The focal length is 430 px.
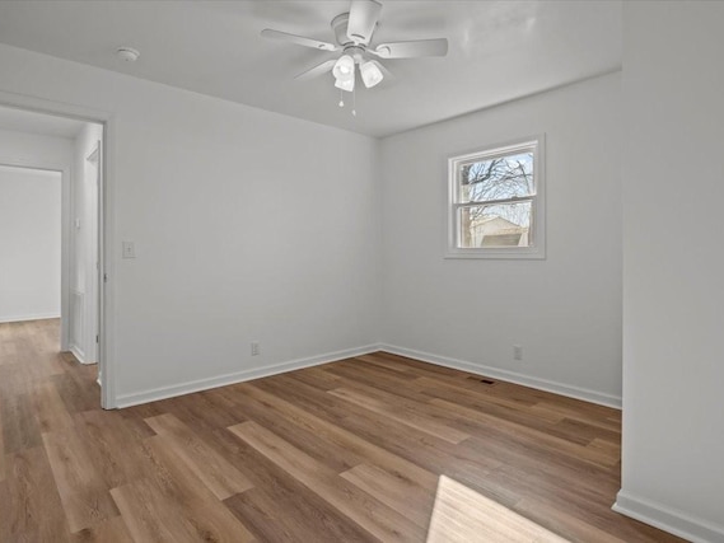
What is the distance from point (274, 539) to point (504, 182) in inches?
133

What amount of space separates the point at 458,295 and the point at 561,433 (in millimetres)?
1720

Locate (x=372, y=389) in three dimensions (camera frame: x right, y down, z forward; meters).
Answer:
(0.08, 1.00, 3.60)

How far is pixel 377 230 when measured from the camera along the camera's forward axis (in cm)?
498

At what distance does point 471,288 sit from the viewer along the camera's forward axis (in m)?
4.12

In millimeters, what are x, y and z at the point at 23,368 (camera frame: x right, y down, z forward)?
(-3396, 971, 4229)

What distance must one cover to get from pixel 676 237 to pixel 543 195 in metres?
1.92

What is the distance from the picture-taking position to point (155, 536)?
1709mm

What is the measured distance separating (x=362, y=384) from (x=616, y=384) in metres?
1.96

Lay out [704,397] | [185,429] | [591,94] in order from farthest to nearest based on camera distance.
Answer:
[591,94] → [185,429] → [704,397]

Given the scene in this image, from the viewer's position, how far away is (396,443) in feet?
8.50

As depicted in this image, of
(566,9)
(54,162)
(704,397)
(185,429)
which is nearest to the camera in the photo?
(704,397)

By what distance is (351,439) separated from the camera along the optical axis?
2.63m

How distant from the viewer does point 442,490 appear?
81.5 inches

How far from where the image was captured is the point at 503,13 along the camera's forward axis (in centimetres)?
236

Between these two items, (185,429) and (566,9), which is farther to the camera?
(185,429)

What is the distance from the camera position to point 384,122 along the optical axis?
433 cm

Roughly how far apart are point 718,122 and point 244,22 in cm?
233

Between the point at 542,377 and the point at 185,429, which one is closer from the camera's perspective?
the point at 185,429

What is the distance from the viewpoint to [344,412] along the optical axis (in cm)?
308

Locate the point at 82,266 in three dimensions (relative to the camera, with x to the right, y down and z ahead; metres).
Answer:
(-3.11, -0.06, 4.69)

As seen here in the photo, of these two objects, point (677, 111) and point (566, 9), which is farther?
point (566, 9)

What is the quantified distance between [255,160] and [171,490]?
109 inches
